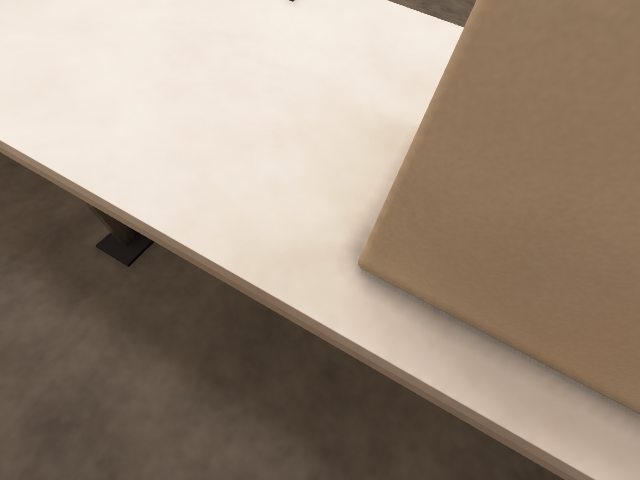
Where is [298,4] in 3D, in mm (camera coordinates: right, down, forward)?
(-74, -815, 1062)

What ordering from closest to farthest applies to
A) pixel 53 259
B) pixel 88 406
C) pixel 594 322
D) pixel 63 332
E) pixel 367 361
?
pixel 594 322, pixel 367 361, pixel 88 406, pixel 63 332, pixel 53 259

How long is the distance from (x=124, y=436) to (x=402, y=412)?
951mm

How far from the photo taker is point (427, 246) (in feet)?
1.366

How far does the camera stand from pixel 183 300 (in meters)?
1.255

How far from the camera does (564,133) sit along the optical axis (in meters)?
0.239

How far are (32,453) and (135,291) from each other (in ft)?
1.846

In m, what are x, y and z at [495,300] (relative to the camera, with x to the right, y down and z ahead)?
(0.247, 0.085, 0.432)

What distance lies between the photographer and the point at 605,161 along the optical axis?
0.787ft

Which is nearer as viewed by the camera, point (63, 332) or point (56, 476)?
point (56, 476)

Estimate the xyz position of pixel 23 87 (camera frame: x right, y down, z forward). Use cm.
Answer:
(-68.5, -35.2, 70.9)

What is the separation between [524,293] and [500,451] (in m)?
1.052

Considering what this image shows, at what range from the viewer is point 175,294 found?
1.264 m

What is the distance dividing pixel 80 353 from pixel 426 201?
1.333m

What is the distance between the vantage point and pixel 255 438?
1.039 metres

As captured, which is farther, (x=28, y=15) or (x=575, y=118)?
(x=28, y=15)

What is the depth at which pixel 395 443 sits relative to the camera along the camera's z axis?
107.4 centimetres

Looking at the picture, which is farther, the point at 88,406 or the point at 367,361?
the point at 88,406

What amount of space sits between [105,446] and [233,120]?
1.095m

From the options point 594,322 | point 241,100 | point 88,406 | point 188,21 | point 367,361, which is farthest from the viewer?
point 88,406

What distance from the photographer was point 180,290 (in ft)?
4.182

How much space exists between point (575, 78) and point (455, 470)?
1.265 metres

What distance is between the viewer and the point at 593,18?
187 millimetres
